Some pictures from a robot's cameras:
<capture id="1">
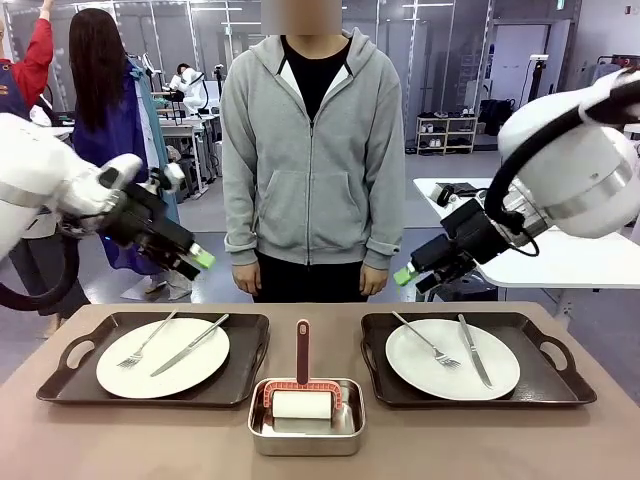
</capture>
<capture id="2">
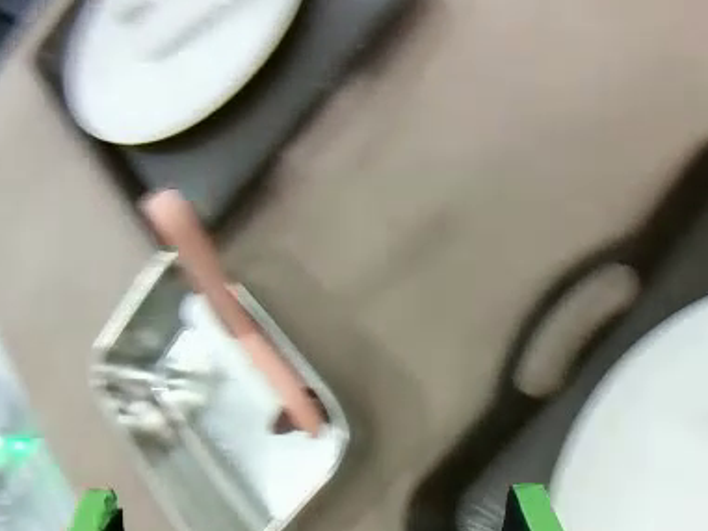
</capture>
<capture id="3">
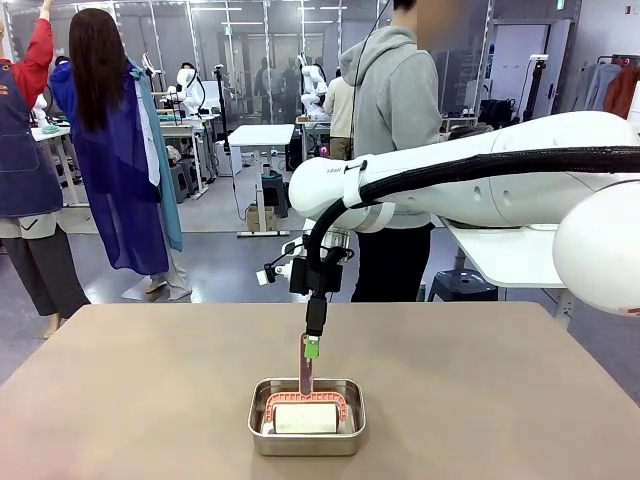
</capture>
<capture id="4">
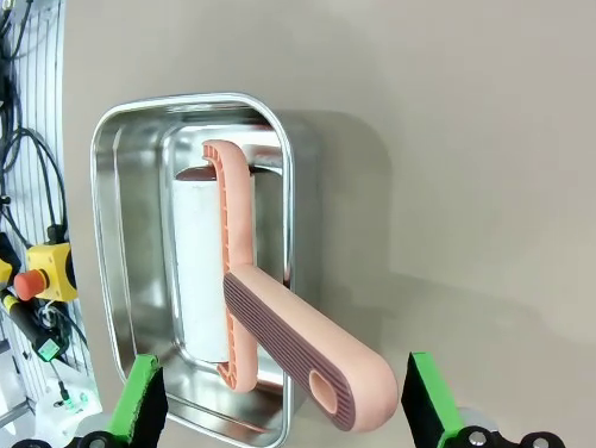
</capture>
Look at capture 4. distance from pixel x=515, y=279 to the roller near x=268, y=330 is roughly 12 cm
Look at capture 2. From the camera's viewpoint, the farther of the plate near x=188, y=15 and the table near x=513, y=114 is the plate.
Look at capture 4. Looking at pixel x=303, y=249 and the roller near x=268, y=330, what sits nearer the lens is the roller near x=268, y=330.
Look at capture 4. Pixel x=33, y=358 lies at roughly 72 cm from the camera.
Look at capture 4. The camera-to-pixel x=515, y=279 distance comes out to 19 cm.
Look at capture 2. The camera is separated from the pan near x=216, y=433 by 44 cm.
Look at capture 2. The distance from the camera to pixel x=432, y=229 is 40 cm.
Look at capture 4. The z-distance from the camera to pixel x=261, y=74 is 23 cm.
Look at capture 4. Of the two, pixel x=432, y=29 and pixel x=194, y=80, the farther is pixel x=194, y=80.
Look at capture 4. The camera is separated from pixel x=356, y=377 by 11 cm.
